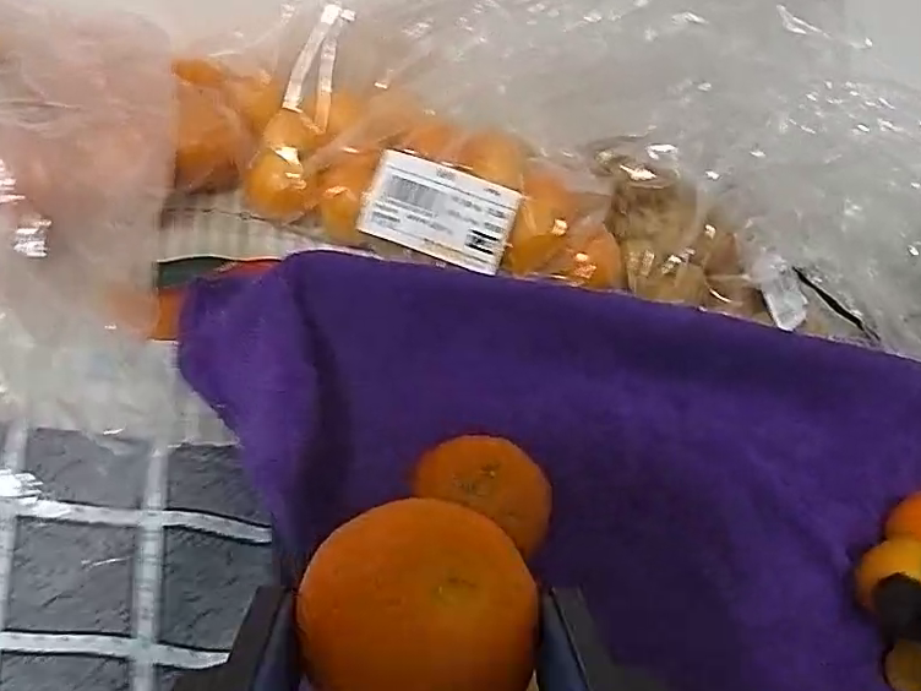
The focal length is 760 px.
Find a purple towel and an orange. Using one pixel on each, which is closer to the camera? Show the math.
Purple towel: pixel (724, 464), depth ≈ 28.1 cm
Orange: pixel (418, 597), depth ≈ 10.7 cm
Comparison: 10.7 < 28.1
Answer: orange
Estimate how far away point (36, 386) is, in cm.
20.8
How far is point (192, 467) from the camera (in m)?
0.216
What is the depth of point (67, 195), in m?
0.214
